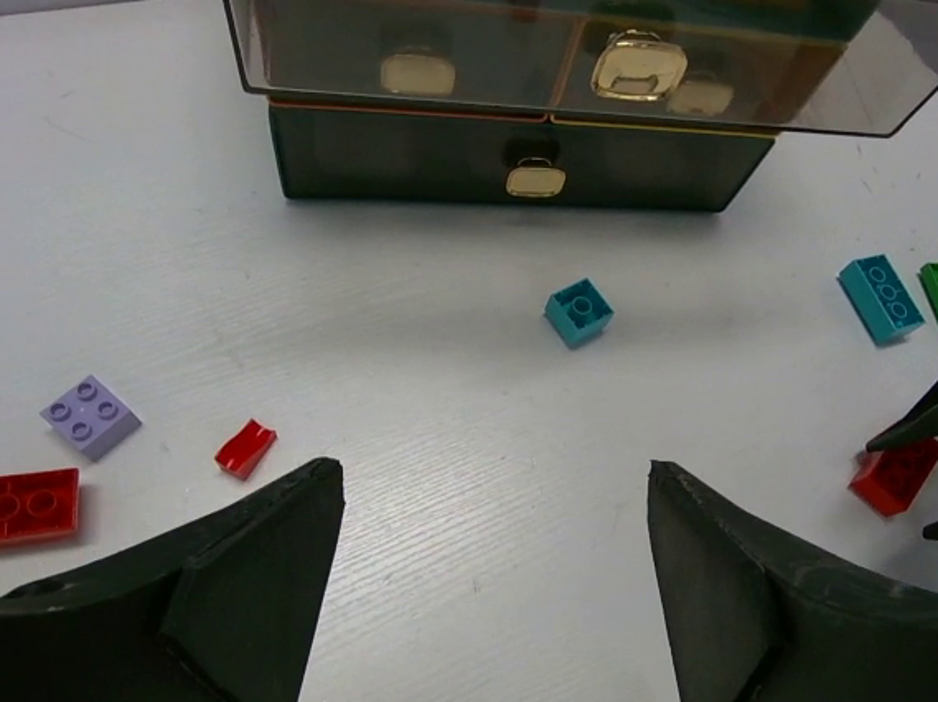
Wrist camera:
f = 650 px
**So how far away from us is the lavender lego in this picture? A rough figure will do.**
roughly 13 inches

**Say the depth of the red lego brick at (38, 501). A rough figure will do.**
roughly 13 inches

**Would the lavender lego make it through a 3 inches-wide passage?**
yes

